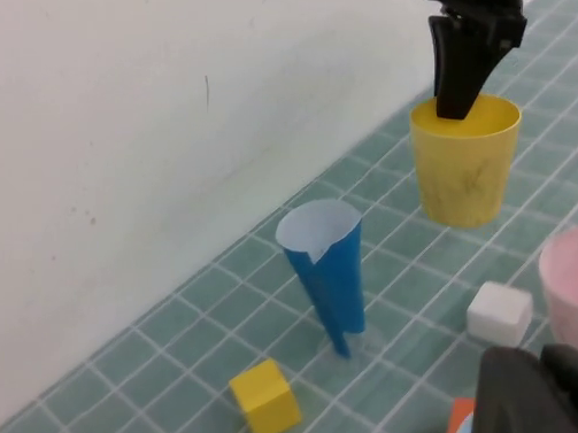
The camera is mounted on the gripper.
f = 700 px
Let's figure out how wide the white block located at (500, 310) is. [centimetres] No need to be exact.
4 cm

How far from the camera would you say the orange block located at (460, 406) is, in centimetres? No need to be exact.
44 cm

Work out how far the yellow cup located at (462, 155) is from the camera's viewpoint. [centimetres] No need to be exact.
57 cm

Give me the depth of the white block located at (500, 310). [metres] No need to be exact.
0.52 m

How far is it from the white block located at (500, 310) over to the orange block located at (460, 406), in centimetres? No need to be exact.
11 cm

